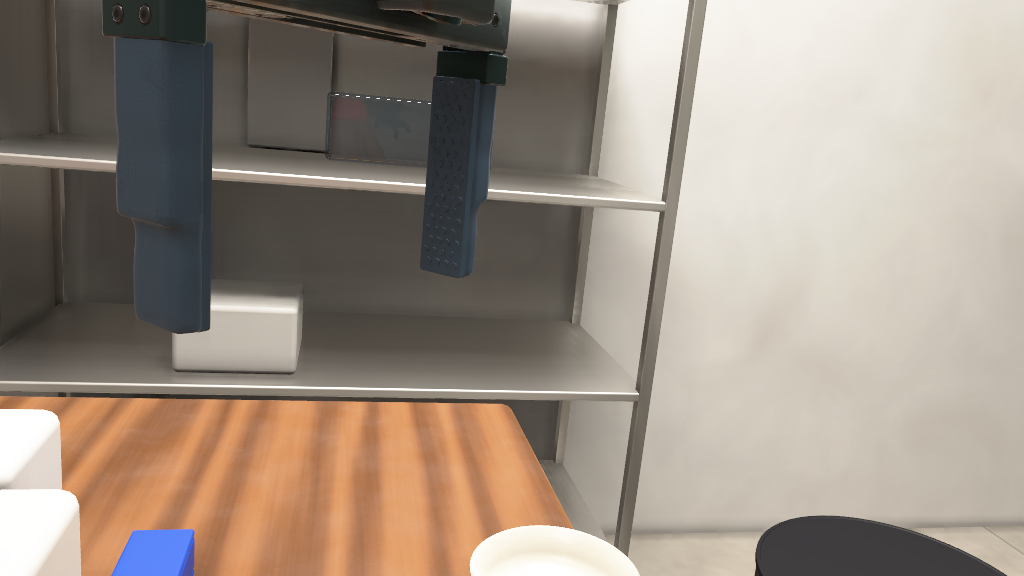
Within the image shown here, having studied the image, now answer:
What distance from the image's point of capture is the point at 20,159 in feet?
3.760

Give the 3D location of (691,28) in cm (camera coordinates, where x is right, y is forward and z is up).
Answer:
(29.5, 129.6, 42.6)

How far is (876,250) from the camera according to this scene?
2.064 m

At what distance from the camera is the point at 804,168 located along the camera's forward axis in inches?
77.47

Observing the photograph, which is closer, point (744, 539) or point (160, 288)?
point (160, 288)

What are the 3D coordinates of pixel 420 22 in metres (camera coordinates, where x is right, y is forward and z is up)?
(-0.028, 0.237, 0.080)

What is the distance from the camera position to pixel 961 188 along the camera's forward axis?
2071 mm

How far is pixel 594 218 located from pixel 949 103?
970 millimetres

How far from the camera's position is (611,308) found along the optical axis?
195.3 centimetres

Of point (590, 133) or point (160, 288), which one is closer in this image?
point (160, 288)

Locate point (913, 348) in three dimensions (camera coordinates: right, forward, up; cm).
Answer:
(109.9, 216.0, -16.6)

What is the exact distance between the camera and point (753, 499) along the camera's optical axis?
217.2 cm

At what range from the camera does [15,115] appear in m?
1.392

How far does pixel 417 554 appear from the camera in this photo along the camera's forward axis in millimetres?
571

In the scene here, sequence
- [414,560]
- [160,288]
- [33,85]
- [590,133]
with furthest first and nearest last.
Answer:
[590,133], [33,85], [414,560], [160,288]

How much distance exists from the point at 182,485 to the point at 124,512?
53 mm

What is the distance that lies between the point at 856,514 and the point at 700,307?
82.4 cm

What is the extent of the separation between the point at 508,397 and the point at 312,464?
2.354 ft

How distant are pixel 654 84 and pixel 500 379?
2.740 ft

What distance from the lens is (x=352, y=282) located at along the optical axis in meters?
1.809

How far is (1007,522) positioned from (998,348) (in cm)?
57.3

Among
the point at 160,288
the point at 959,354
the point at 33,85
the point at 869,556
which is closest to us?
the point at 160,288

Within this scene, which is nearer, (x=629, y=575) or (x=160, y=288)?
(x=160, y=288)
